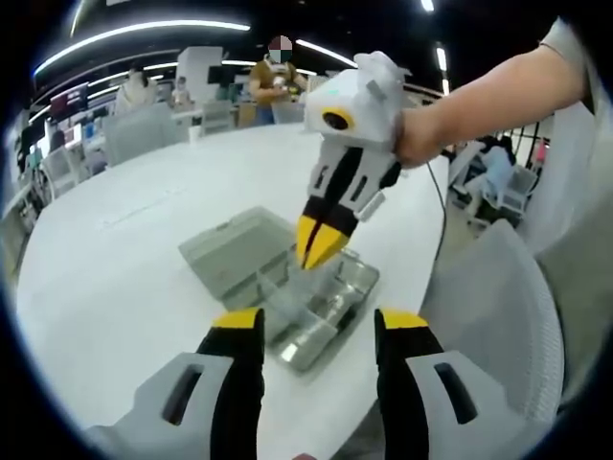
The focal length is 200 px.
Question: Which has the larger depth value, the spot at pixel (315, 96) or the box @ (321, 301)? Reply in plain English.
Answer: Looks like the box @ (321, 301).

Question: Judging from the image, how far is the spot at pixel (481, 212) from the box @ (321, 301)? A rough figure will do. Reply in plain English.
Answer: Roughly 323 cm.

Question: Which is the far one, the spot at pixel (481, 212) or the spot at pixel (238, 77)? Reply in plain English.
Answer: The spot at pixel (238, 77), it's more distant.

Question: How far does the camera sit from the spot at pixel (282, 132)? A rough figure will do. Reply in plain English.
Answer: 112 cm.

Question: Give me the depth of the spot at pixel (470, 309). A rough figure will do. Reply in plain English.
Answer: The spot at pixel (470, 309) sits about 20 cm away.

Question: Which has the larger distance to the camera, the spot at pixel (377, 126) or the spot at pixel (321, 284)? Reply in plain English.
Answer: The spot at pixel (321, 284) is the more distant one.

